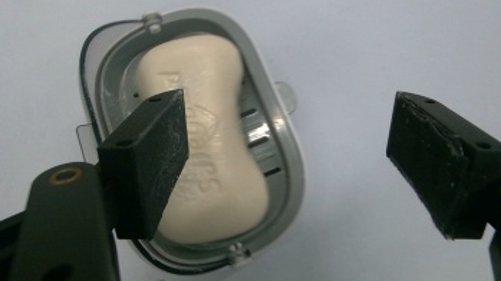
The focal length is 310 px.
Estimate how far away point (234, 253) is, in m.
0.132
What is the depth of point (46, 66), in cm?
19.3
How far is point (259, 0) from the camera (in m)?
0.215
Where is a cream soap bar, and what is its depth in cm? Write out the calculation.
Location: (218, 125)
Edge pixels: (186, 38), (218, 239)
Apparent size = √((218 - 186)² + (239 - 38)²) = 204 px
Actual size ≈ 9.0 cm
Depth = focal length · actual size / apparent size = 310 · 9.0 / 204 = 13.7 cm
